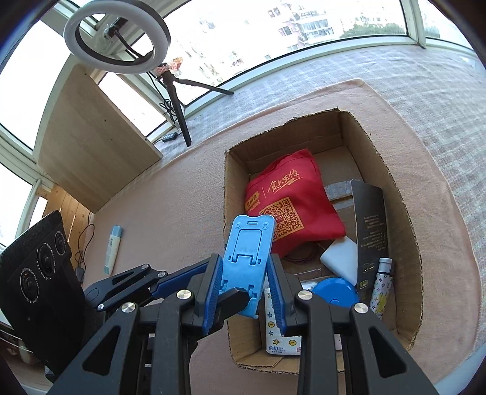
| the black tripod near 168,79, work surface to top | 16.9 cm. |
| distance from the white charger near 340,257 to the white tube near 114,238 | 51.6 cm. |
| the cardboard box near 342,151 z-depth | 22.3 cm. |
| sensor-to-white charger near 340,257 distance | 15.7 cm. |
